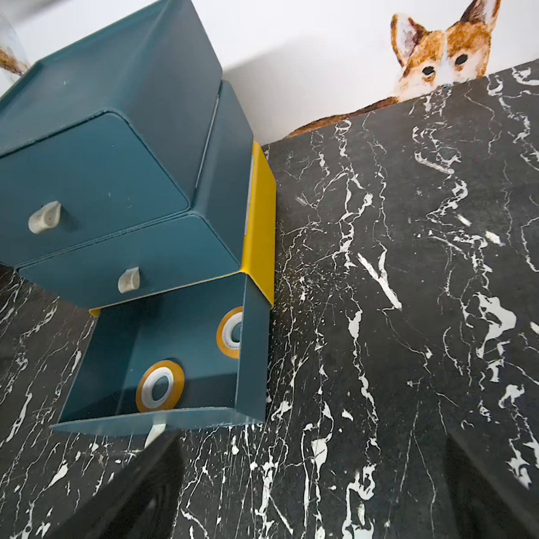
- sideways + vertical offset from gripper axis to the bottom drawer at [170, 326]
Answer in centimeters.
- Left: 18.0 cm and down: 13.3 cm
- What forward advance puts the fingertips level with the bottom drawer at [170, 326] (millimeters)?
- 242 mm
